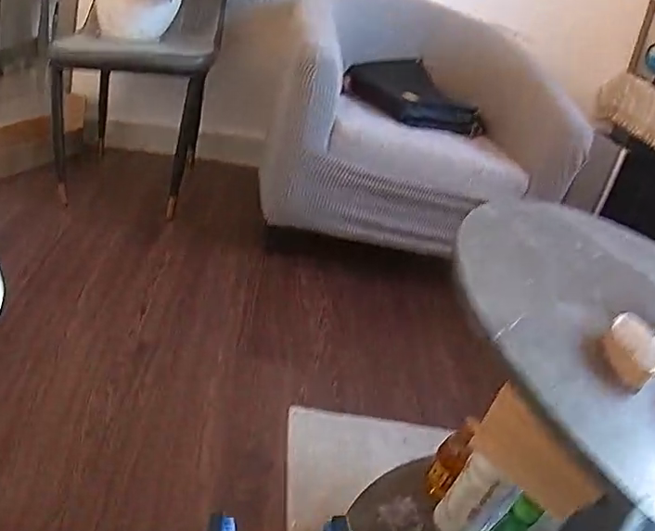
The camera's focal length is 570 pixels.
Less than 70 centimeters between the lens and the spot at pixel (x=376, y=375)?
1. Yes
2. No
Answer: 2. No
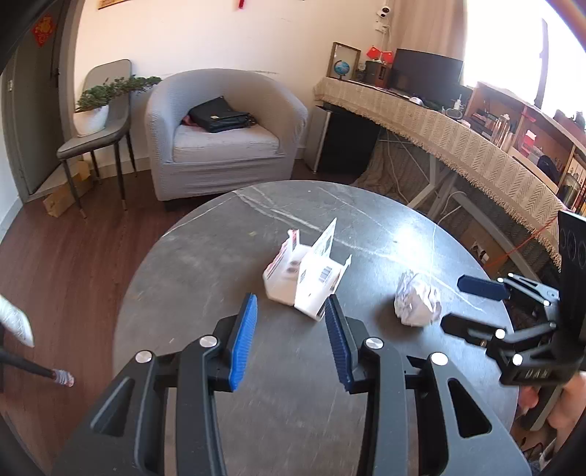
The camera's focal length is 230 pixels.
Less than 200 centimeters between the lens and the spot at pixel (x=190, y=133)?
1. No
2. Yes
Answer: 2. Yes
